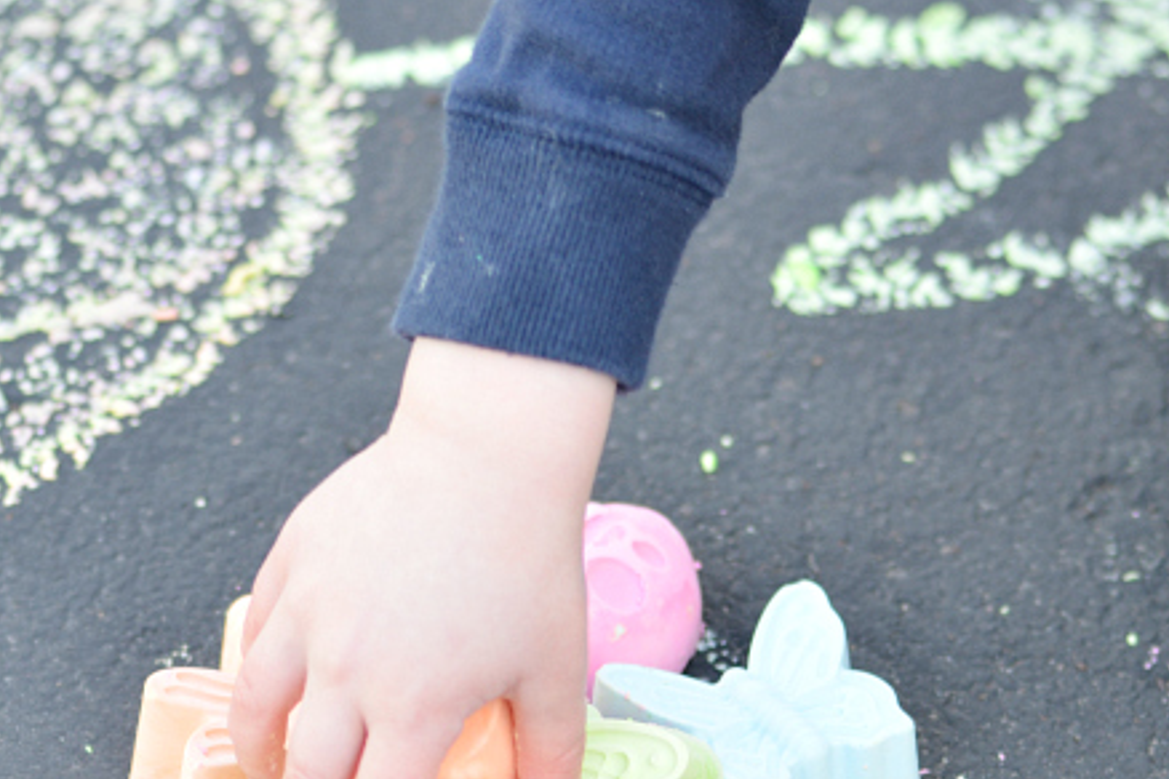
the navy blue sweatshirt cuff span across: 4.9 centimetres.
the navy blue sweatshirt cuff camera depth: 51.6 centimetres.
